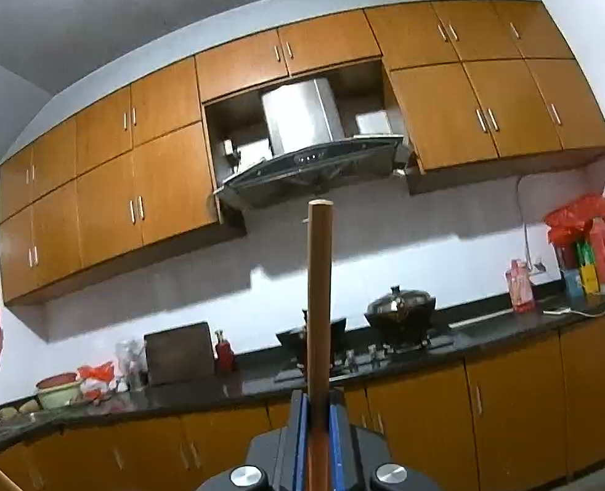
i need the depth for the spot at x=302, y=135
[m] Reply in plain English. Close to 1.71 metres.
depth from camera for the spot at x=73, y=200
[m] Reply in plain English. The depth is 1.82 metres.
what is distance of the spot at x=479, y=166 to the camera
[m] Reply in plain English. It's 1.59 metres away.
